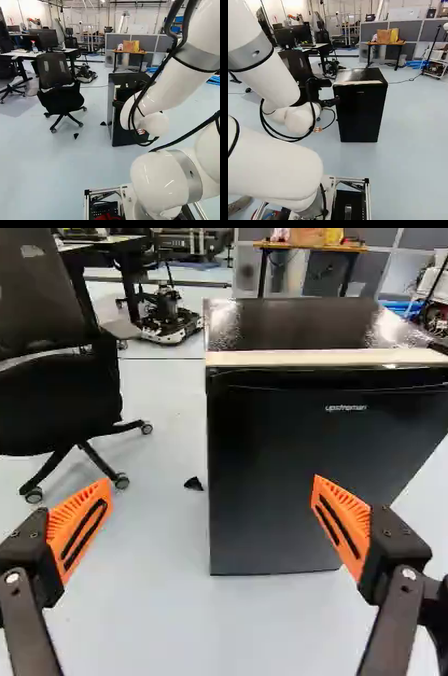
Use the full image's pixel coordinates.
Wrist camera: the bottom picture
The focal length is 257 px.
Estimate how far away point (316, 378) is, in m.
0.397
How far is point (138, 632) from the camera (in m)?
0.787
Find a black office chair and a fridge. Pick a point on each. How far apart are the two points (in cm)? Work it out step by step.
Black office chair: pixel (51, 398), depth ≈ 88.6 cm
Fridge: pixel (320, 451), depth ≈ 49.1 cm
Difference in the image plane ≈ 77.7 cm
Depth difference = 88.6 − 49.1 = 39.5 cm
Total distance = √(difference in the image plane² + depth difference²) = √(77.7² + 39.5²) = 87.2 cm
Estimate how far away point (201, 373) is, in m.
2.021
